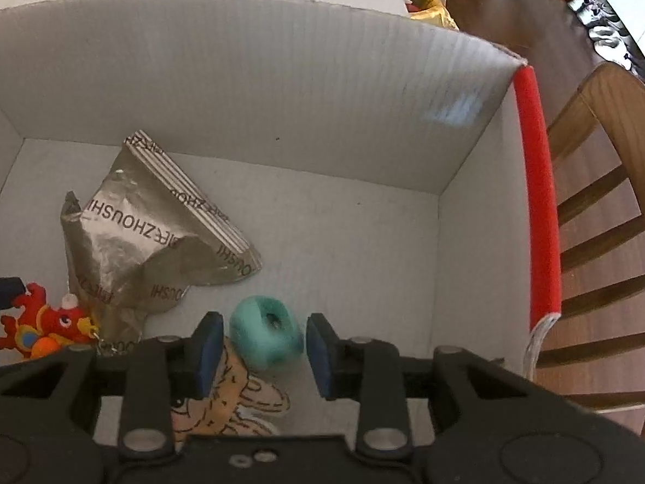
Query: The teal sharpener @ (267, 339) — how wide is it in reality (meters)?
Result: 0.030 meters
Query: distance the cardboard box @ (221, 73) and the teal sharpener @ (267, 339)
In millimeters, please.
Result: 117 millimeters
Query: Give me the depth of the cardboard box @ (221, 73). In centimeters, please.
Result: 16.9 centimeters
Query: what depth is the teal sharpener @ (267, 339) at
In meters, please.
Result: 0.170 meters
